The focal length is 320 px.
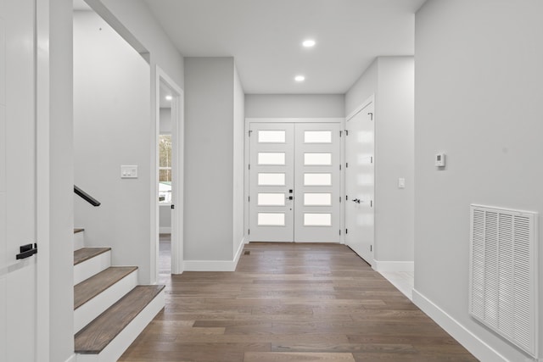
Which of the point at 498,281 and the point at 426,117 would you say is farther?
the point at 426,117

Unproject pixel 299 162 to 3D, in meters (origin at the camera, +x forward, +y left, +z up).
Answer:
(5.95, -0.52, 0.35)

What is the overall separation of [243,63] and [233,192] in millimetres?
1772

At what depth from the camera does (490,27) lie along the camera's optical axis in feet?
6.51

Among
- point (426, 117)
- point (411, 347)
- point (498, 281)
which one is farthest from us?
point (426, 117)

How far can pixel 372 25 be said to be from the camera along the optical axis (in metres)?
3.26

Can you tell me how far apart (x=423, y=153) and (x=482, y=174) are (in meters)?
0.81

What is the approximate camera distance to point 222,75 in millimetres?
4113

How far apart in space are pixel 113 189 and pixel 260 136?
3.28 m

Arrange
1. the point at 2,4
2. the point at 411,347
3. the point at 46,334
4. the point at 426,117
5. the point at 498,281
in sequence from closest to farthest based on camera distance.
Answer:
the point at 2,4 < the point at 46,334 < the point at 498,281 < the point at 411,347 < the point at 426,117

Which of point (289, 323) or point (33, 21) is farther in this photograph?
point (289, 323)

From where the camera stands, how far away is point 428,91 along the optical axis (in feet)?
9.07

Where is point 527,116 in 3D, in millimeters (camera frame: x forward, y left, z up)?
(1695, -1367, 345)

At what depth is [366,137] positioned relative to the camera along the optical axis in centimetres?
459

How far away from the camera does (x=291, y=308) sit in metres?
2.90

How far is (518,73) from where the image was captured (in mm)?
1753

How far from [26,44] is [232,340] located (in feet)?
7.08

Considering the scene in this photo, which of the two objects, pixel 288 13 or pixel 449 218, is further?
pixel 288 13

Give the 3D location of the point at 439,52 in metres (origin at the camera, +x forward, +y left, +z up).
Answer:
(2.61, -1.38, 1.05)

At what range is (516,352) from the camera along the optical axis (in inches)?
69.5

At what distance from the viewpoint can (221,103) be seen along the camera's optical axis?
4.09m

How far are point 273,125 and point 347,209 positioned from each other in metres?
2.06

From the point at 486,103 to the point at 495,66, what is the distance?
0.22 meters
